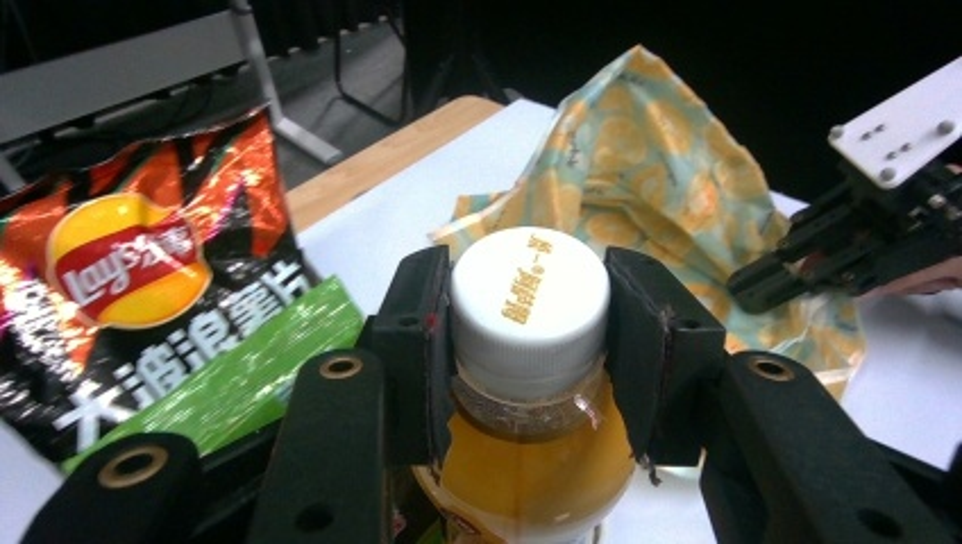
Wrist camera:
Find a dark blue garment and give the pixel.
Not in this picture
Where in the image do you see a chips bag, and how far from the camera (in metres)?
148,295, 0.20 meters
Locate an orange-drink bottle and estimate the distance from the camera (metres).
534,454, 0.10 meters
Point to a white cap.
527,300
